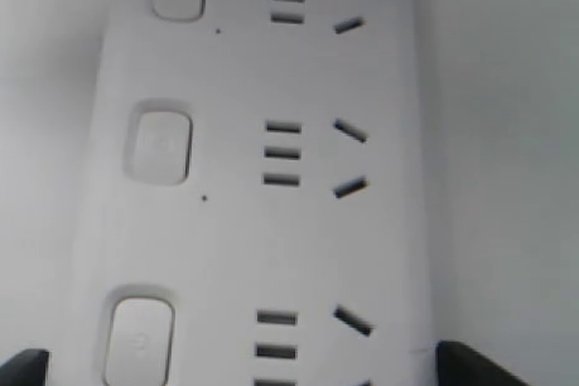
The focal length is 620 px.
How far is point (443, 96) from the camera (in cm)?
17.8
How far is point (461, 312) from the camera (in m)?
0.15
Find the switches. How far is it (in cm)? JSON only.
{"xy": [141, 345], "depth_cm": 10.7}
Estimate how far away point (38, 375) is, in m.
0.11
